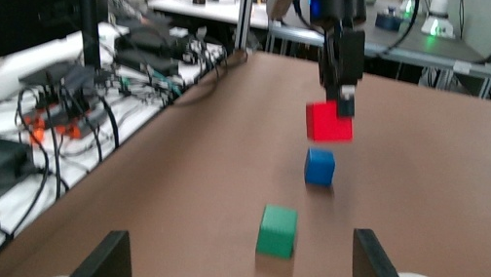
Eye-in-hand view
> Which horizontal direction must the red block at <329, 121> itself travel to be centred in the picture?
Left.
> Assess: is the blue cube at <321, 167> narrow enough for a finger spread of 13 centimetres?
Yes.
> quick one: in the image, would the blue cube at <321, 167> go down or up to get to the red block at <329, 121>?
Up.
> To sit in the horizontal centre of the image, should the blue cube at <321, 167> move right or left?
Left.
